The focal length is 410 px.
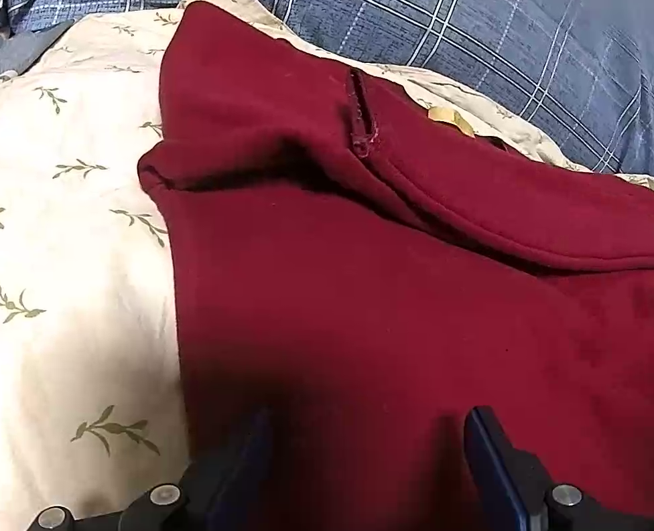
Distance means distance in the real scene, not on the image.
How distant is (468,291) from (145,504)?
14.5cm

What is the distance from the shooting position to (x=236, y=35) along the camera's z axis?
195 mm

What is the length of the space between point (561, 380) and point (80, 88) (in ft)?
0.871

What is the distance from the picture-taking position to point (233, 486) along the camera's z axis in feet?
0.247

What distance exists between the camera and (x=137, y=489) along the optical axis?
0.284 feet

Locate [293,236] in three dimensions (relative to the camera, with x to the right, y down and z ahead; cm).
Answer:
(-1.3, -1.1, 15.3)

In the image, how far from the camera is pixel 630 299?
198 millimetres

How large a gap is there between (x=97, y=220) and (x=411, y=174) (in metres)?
0.125

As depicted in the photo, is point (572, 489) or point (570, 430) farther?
point (570, 430)

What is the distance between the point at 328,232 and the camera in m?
0.160

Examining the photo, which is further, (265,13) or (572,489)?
(265,13)

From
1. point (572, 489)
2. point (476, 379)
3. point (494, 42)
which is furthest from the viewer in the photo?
point (494, 42)

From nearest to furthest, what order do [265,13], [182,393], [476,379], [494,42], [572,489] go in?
[572,489] < [182,393] < [476,379] < [265,13] < [494,42]

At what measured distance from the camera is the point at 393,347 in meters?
0.134

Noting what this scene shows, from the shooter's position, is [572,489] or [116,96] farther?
[116,96]

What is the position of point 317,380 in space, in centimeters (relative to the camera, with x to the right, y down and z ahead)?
(-0.3, 3.4, 11.9)

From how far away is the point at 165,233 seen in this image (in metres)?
0.139

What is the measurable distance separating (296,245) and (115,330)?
0.231 feet

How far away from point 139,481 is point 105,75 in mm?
193

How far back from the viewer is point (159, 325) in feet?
0.385

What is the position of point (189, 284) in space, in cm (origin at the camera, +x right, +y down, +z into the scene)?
(-4.4, 0.5, 12.7)

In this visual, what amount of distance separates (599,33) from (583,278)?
0.400m

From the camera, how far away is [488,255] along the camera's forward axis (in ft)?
0.628
